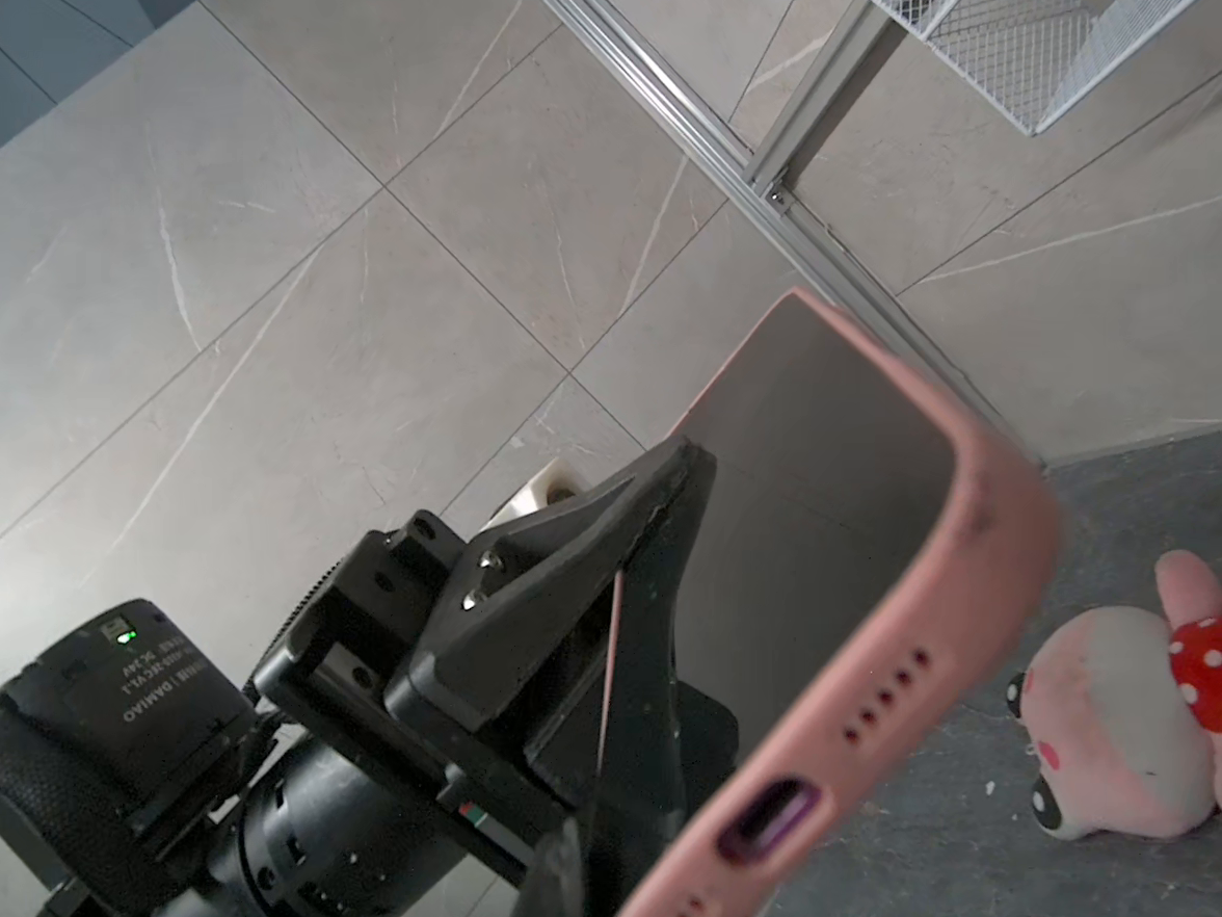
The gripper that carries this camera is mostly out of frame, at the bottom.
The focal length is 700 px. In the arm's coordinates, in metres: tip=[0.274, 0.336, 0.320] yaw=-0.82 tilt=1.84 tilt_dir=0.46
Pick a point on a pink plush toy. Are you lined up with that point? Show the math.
Pink plush toy: at (1170, 719)
Going straight down, the gripper lands: below the picture
Error right in the picture ≈ 0.129 m
Error up in the picture ≈ 0.251 m
Picture right, in the arm's axes = (cos(yaw), sin(yaw)) = (cos(-0.82), sin(-0.82)) = (0.682, -0.731)
Picture up, in the arm's axes = (-sin(yaw), cos(yaw)) = (0.731, 0.682)
Move = error right · picture right + error up · picture up = 0.129 · (0.682, -0.731) + 0.251 · (0.731, 0.682) = (0.271, 0.077) m
Goal = tip + move = (0.274, 0.336) + (0.271, 0.077) = (0.545, 0.413) m
Length of the move = √(0.271² + 0.077²) = 0.282 m
Lined up (within 0.02 m)? 0.282 ≥ 0.02, so no
